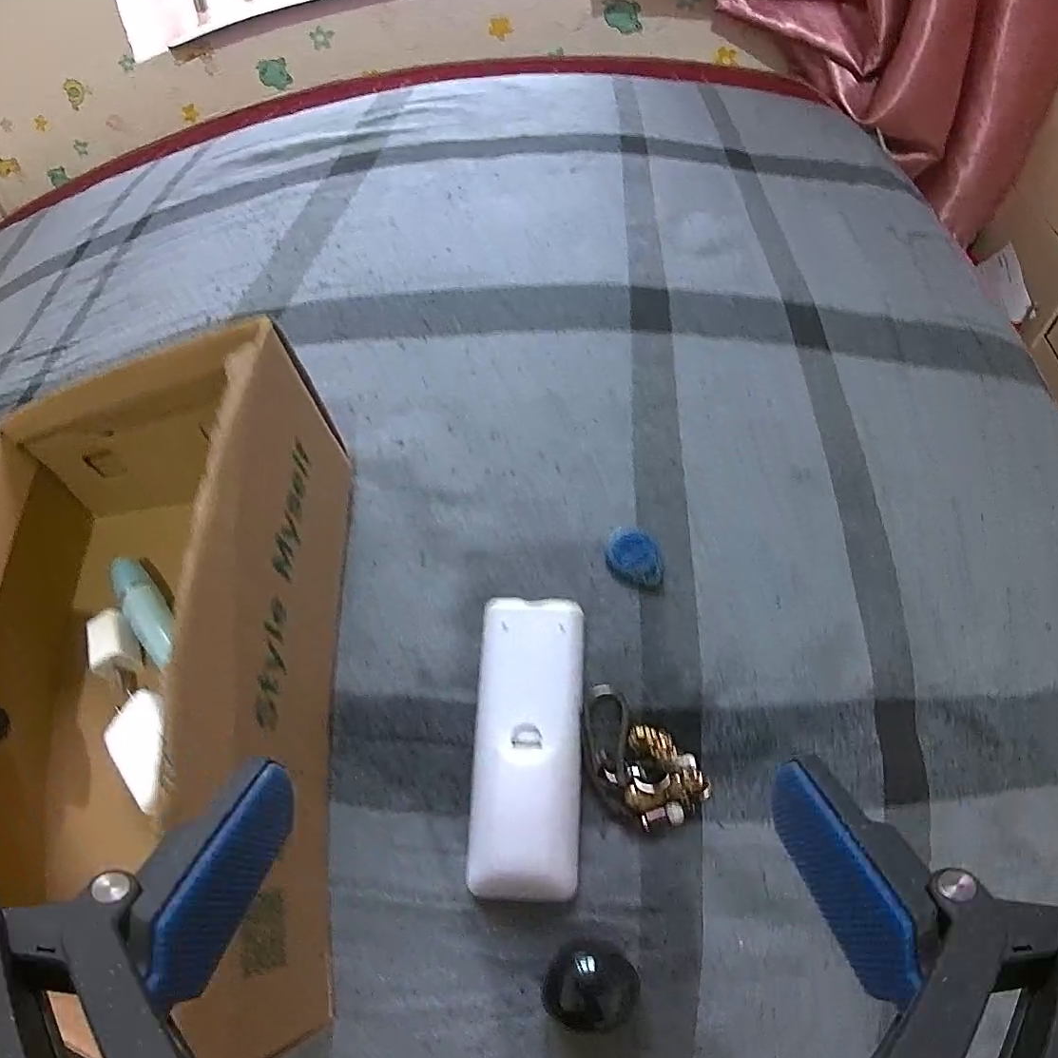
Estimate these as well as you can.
**Horizontal position check: is the white case at [523, 828] right or left of the box at [242, 489] in the image?**
Right.

**Is the white case at [523, 828] over 0.088 m across?**
No.

**Seen from the wrist camera, is moving the box at [242, 489] toward the glossy black ball at [591, 987] a move to the right or to the left?**
Right.

**Picture-wise, does getting the white case at [523, 828] to the glossy black ball at [591, 987] require moving it down or up?**
Down.

